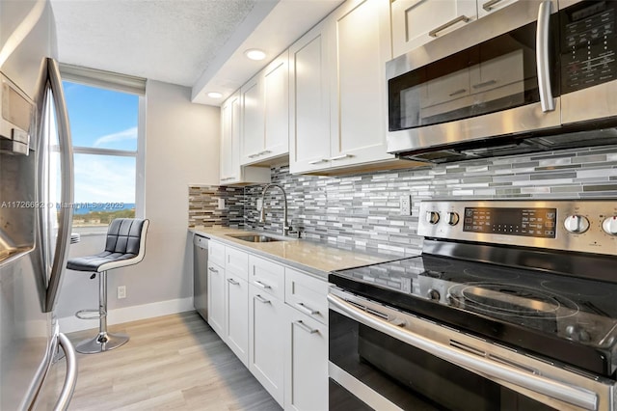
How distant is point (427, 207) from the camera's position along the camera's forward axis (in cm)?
149

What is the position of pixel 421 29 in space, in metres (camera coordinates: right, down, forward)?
(0.45, -0.70, 1.26)

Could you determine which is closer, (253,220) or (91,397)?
(91,397)

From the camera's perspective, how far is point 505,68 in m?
1.01

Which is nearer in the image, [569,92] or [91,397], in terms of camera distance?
[569,92]

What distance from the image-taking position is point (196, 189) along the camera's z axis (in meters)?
3.45

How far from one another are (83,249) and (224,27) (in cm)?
236

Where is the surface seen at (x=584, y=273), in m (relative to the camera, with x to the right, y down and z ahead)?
(0.89, 0.22, 1.02)

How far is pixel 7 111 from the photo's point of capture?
500 mm

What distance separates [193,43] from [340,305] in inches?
92.8

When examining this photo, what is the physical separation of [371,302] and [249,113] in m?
2.16

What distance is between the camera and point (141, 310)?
317 centimetres

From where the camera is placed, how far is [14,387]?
20.1 inches

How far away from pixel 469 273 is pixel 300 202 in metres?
1.60

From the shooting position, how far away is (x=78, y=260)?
8.21 feet

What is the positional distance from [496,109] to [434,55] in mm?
326

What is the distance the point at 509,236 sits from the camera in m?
1.21

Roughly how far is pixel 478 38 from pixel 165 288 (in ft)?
11.0

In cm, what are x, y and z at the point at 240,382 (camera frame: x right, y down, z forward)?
(-44, 114, 205)

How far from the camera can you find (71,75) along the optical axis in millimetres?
2922

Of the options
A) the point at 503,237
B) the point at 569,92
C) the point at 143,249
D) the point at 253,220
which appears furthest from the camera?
the point at 253,220

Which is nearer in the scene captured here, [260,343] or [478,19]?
[478,19]

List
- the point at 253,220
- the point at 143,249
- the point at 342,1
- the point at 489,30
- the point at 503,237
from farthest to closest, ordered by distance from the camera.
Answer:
the point at 253,220
the point at 143,249
the point at 342,1
the point at 503,237
the point at 489,30
